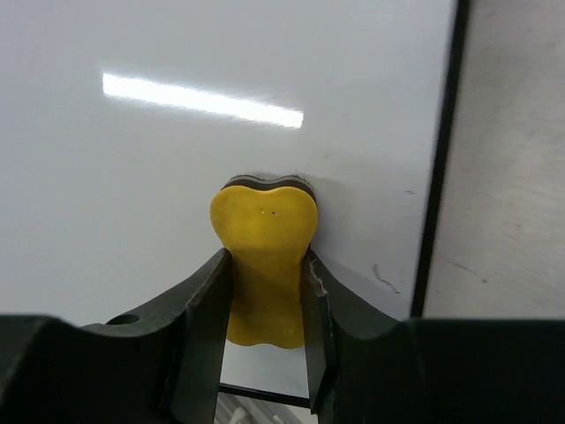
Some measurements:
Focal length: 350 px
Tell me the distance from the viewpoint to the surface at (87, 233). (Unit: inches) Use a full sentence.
Measured from the camera, the surface at (87, 233) is 7 in away.
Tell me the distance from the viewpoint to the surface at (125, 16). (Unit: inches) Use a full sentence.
Measured from the camera, the surface at (125, 16) is 6 in away.
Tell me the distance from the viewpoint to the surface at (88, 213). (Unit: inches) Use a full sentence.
Measured from the camera, the surface at (88, 213) is 7 in away.
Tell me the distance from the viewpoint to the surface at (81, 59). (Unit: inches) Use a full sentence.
Measured from the camera, the surface at (81, 59) is 6 in away.
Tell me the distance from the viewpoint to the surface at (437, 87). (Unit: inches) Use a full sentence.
Measured from the camera, the surface at (437, 87) is 5 in away.
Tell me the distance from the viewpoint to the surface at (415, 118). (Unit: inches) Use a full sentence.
Measured from the camera, the surface at (415, 118) is 5 in away.
